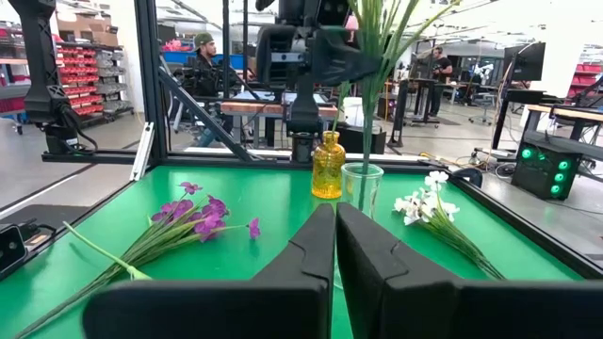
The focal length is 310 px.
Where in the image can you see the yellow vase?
(328, 165)

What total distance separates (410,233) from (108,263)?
0.432 meters

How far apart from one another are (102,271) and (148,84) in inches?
18.61

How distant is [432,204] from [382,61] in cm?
29.2

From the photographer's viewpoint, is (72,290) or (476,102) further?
(476,102)

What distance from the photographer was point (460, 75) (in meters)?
5.101

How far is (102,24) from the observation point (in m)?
4.716

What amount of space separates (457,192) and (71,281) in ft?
2.290

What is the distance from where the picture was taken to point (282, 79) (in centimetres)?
34.4

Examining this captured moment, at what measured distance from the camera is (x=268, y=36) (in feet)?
1.063

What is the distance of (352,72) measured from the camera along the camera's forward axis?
0.318 metres

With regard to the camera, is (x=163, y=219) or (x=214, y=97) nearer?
(x=163, y=219)

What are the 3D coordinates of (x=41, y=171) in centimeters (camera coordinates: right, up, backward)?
(-249.1, -5.0, -291.4)

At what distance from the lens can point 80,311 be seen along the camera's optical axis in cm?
30.4

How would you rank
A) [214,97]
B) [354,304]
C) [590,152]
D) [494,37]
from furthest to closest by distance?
[494,37], [590,152], [214,97], [354,304]

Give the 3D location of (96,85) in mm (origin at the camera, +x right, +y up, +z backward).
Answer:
(-3169, 1273, -4713)

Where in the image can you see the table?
(236, 217)

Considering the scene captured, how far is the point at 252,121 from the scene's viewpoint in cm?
217.1

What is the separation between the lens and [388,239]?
7.4 centimetres
